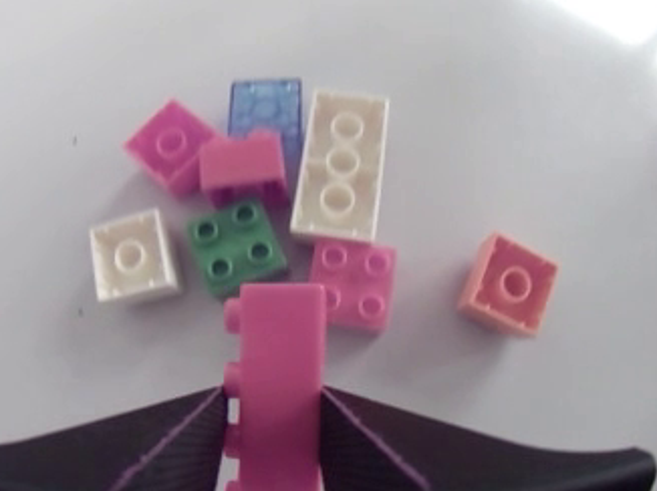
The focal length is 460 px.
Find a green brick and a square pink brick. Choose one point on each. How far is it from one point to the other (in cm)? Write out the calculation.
Green brick: pixel (236, 250), depth ≈ 17.3 cm
Square pink brick: pixel (174, 135), depth ≈ 18.7 cm
Offset in the image plane ≈ 5.7 cm
Depth offset = 18.7 - 17.3 = 1.4 cm
Straight-line distance = √(offset in the image plane² + depth offset²) = √(5.7² + 1.4²) = 5.9 cm
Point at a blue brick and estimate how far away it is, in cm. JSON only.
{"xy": [269, 97], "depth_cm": 18.7}
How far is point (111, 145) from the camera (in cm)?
21.2
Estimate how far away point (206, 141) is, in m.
0.183
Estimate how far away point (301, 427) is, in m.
0.110
